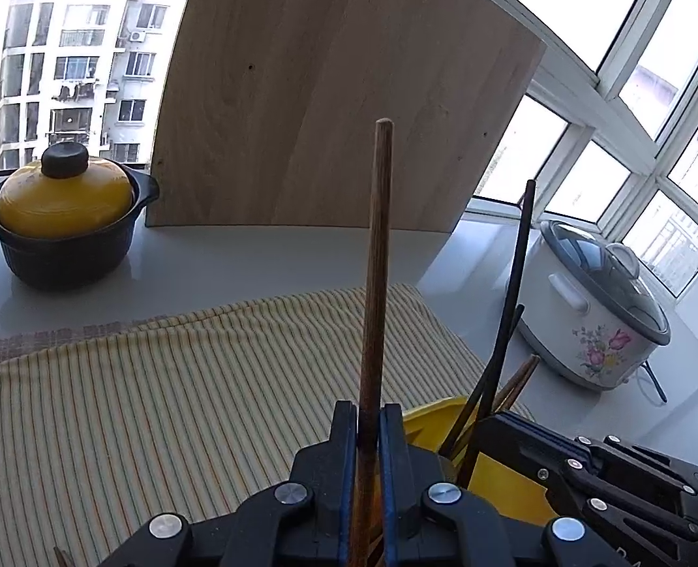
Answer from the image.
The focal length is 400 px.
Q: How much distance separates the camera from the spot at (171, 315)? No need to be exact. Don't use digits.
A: Three hundred fifty-four millimetres
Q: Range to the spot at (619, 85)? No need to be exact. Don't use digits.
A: Seven hundred sixty-six millimetres
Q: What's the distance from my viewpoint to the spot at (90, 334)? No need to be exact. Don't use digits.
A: Two hundred ninety-nine millimetres
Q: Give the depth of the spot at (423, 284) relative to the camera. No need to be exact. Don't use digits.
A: Five hundred sixty-nine millimetres
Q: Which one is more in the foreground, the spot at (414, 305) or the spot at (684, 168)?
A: The spot at (414, 305)
